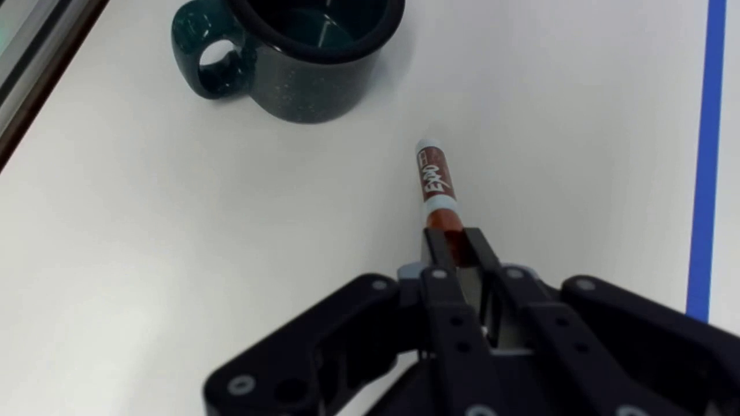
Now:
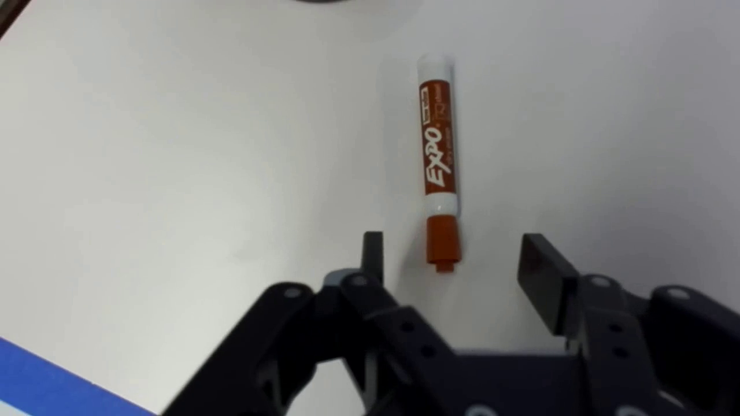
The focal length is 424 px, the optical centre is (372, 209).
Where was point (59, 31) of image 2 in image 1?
[60, 157]
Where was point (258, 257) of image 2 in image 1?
hidden
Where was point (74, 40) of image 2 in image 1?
[78, 166]
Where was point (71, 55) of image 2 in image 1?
[77, 181]
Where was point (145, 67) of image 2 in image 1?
[154, 190]
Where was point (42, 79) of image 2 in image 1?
[50, 207]
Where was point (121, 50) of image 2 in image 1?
[128, 174]
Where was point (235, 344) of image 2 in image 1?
on the gripper
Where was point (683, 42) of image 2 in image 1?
[575, 150]
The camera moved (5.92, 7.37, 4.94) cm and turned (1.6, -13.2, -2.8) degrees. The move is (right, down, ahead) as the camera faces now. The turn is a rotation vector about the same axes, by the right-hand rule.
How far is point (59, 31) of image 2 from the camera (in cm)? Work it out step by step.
Same point in image 1: (60, 157)
Lens distortion: small
Without the rotation = (60, 157) rotated by (-1.6, 13.2, 2.8) degrees = (194, 164)
Shift in x = 194 − 59 = 135 px
Pixels from centre = 194 − 372 = -178 px
Depth = (focal length × move right − pixels from centre × move ahead) ÷ shift = (424 × 5.92 − (-178) × 4.94) ÷ 135 = (2510.08 − (-879.32)) ÷ 135 = 3389.4 ÷ 135 = 25.1 cm
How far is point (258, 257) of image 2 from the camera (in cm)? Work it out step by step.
Same point in image 1: hidden, so can't triangulate
Depth ≈ 22.1 cm
